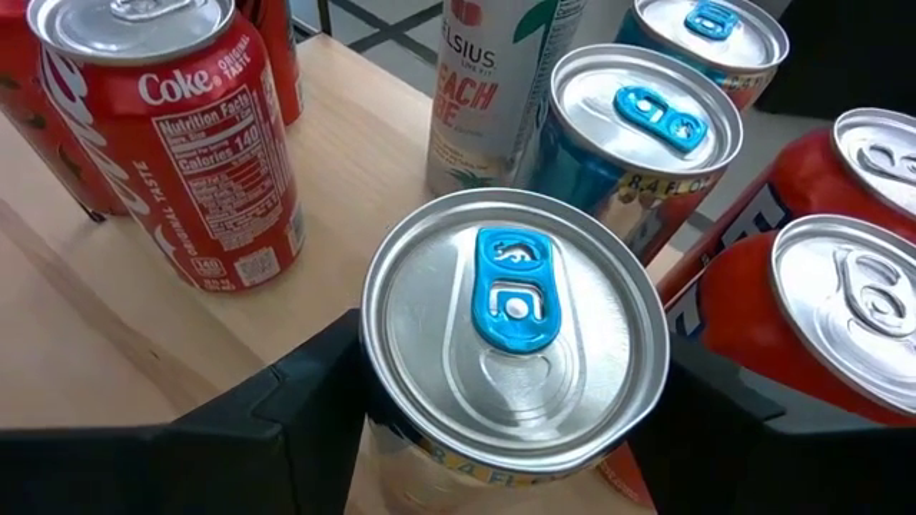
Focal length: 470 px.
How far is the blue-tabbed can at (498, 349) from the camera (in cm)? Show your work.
Actual size ≈ 4.9 cm
Endpoints: (366, 361), (665, 335)
Size in pixels = √((665 − 366)² + (361 − 335)²) = 300 px
Distance from the camera = focal length × actual size ÷ size in pixels = 470 × 4.9 ÷ 300 = 7.7 cm
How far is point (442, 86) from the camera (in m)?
0.212
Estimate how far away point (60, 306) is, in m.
0.252
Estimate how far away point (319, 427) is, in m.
0.071
